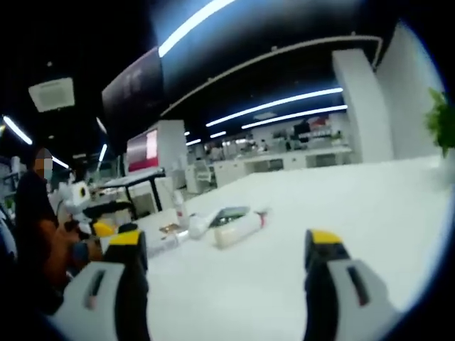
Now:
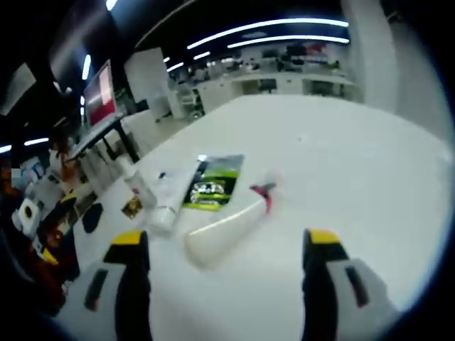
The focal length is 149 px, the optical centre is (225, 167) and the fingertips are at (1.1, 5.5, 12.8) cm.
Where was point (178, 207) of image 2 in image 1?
[207, 226]
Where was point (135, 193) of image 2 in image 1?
[178, 215]
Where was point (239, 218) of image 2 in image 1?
[245, 223]
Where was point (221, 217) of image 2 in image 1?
[237, 221]
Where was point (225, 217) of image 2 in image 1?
[239, 221]
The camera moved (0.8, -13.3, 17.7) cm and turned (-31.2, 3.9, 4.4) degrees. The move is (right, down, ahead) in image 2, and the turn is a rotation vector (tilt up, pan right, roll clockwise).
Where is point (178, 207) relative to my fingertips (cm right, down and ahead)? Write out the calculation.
Match in image 1: (207, 226)
Lens distortion: small
Without the rotation = (207, 226) rotated by (31.2, -3.9, -4.4) degrees = (199, 144)
Parallax in y = 144 - 207 = -63 px
Pixels from centre = 144 - 167 = -23 px
Depth = (focal length * move down - pixels from centre * move ahead) / parallax = (149 * (-13.3) - (-23) * 17.7) / (-63) = (-1981.7 - (-407.1)) / (-63) = -1574.6 / (-63) = 25.0 cm
Right of the camera: about -8.3 cm
Down from the camera: about 7.1 cm
From the fingertips = (right, down, depth) - fingertips = (-8.3, 7.1, 25.0) - (1.1, 5.5, 12.8) = (-9.4, 1.6, 12.2) cm
Is that point where the fingertips would close? no
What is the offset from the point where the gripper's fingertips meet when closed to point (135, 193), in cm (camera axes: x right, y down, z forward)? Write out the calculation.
Match in image 1: (178, 215)
Lens distortion: significant, but it mostly cancels in the depth
Without the rotation = (178, 215) rotated by (31.2, -3.9, -4.4) degrees = (169, 136)
Parallax in y = 136 - 193 = -57 px
Pixels from centre = 136 - 167 = -31 px
Depth = (focal length * move down - pixels from centre * move ahead) / parallax = (149 * (-13.3) - (-31) * 17.7) / (-57) = (-1981.7 - (-548.7)) / (-57) = -1433 / (-57) = 25.1 cm
Right of the camera: about -17.7 cm
Down from the camera: about 5.1 cm
From the fingertips = (right, down, depth) - fingertips = (-17.7, 5.1, 25.1) - (1.1, 5.5, 12.8) = (-18.8, -0.4, 12.3) cm
Is that point where the fingertips would close? no
